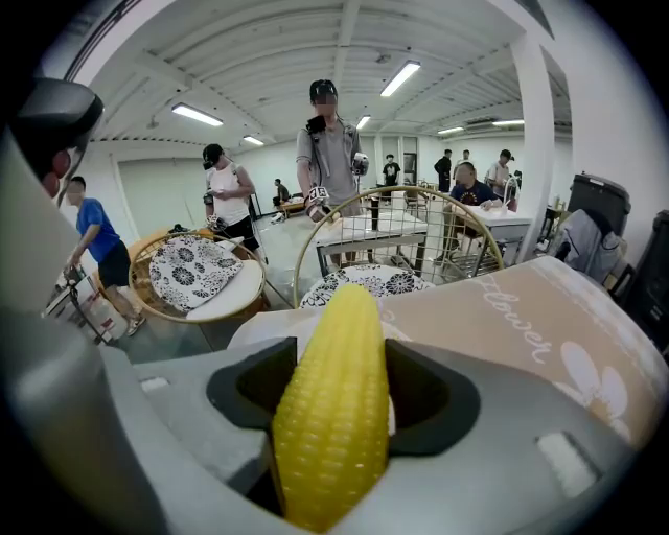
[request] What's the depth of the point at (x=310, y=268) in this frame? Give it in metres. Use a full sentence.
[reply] In camera coordinates, the point at (x=310, y=268) has a depth of 2.180 m.
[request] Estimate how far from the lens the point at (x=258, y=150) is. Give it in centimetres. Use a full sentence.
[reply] Looking through the camera, the point at (x=258, y=150) is about 422.9 cm away.
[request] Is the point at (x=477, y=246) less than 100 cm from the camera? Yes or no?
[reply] No
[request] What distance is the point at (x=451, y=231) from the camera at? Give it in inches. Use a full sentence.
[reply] The point at (x=451, y=231) appears at a camera distance of 52.6 in.
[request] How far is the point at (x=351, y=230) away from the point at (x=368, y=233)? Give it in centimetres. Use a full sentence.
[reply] Measured in 3D, the distance from the point at (x=351, y=230) to the point at (x=368, y=233) is 10.8 cm.
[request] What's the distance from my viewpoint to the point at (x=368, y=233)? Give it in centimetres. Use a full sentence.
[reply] From where the picture was taken, the point at (x=368, y=233) is about 87.8 cm away.
